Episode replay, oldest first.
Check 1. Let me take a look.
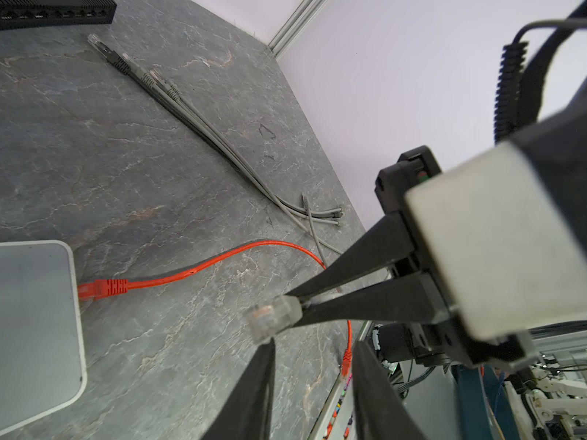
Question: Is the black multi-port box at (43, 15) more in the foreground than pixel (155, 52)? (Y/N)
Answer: Y

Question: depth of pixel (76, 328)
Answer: 182 millimetres from the camera.

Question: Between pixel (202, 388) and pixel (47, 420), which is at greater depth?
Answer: Pixel (202, 388) sits farther back.

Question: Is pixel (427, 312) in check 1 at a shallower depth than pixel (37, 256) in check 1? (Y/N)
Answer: Y

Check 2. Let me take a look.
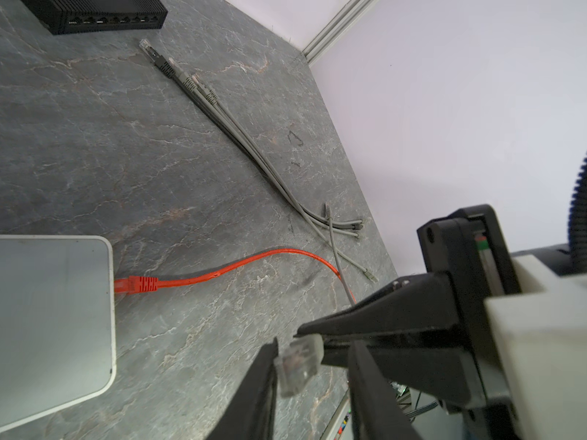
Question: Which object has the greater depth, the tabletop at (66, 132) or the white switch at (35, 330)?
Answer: The tabletop, I'd say.

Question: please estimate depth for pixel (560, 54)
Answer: Somewhere near 468 millimetres.

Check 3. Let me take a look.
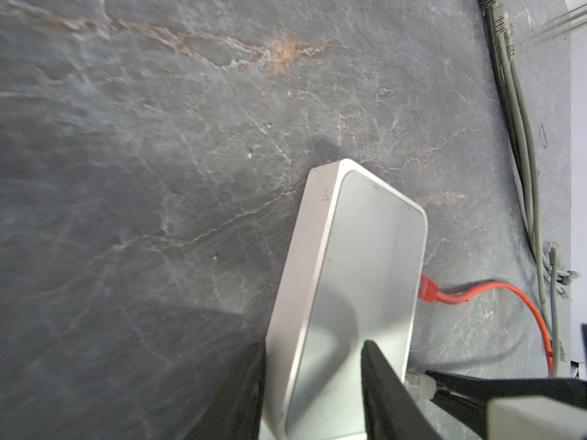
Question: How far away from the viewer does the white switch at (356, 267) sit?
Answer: Around 100 millimetres.

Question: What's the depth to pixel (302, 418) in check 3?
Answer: Somewhere near 86 millimetres.

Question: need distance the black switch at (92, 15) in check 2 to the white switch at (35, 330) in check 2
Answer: Close to 279 millimetres.

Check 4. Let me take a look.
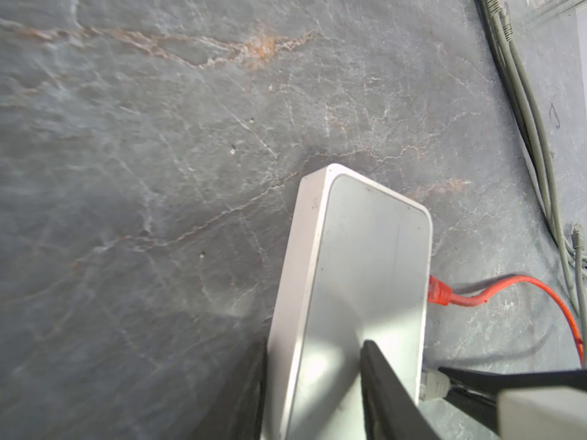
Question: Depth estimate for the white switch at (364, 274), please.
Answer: Around 101 millimetres.

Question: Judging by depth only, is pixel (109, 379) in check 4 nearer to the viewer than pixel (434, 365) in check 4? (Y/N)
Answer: Y

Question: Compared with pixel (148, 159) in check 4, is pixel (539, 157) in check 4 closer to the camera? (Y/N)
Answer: N

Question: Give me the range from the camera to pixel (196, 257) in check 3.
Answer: Estimated at 91 millimetres.

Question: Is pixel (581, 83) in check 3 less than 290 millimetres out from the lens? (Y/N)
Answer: N

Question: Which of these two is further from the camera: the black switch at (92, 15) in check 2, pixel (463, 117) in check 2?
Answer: I think pixel (463, 117) in check 2.

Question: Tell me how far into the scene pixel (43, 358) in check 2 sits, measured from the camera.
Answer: Roughly 163 millimetres from the viewpoint.

